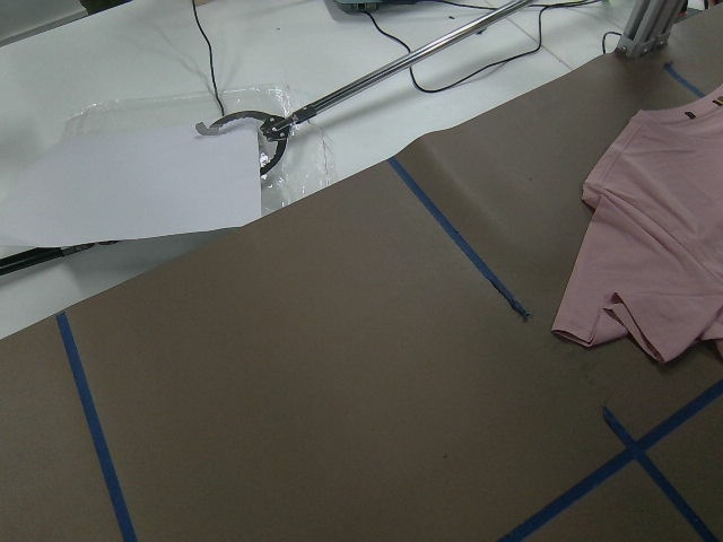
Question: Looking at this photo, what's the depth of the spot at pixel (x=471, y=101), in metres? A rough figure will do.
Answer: 0.84 m

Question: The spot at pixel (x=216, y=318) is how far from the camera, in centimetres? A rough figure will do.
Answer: 54 cm

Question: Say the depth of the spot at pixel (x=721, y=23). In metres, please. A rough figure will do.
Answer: 0.75 m

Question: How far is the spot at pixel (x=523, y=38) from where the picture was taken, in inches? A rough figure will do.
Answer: 36 in

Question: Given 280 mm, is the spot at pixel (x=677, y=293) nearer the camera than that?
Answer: No

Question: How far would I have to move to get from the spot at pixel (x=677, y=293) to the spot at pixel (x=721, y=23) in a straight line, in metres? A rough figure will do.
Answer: 0.48 m

